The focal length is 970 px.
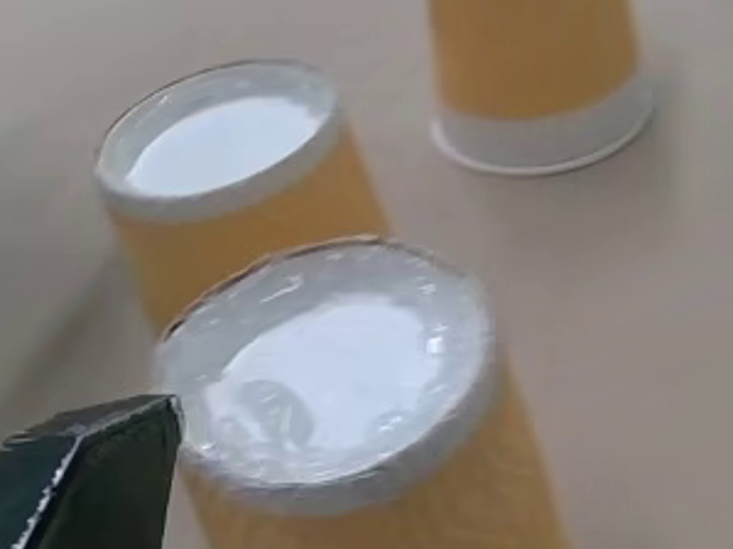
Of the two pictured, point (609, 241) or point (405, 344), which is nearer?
point (405, 344)

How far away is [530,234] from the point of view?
0.300 metres

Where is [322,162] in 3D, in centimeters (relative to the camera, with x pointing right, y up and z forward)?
(-0.9, 2.3, 20.7)

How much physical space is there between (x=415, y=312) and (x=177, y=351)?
4.0 cm

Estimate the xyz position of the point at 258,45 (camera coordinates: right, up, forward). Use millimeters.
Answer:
(-48, 101, 447)

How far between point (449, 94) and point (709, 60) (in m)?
0.106

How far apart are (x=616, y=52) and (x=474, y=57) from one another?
1.93 inches

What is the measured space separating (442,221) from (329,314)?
161 millimetres

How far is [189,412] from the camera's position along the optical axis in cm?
15.1

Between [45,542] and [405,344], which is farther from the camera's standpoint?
[405,344]

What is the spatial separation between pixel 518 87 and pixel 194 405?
0.186m

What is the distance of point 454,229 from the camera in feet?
1.018

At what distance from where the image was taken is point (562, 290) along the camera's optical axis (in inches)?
10.90

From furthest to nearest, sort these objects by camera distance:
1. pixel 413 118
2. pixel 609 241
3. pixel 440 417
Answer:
pixel 413 118 → pixel 609 241 → pixel 440 417

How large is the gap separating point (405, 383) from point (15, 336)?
8.36 inches

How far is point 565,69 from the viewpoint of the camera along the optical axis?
0.305m

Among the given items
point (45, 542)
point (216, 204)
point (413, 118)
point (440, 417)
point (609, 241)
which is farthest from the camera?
point (413, 118)

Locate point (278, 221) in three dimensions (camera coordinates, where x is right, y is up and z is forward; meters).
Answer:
(-0.018, 0.010, 0.202)

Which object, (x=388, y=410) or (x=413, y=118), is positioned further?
(x=413, y=118)

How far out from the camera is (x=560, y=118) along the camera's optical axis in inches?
12.26

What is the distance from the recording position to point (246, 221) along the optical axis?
19.9 cm

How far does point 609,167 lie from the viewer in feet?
1.041

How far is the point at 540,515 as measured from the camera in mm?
162
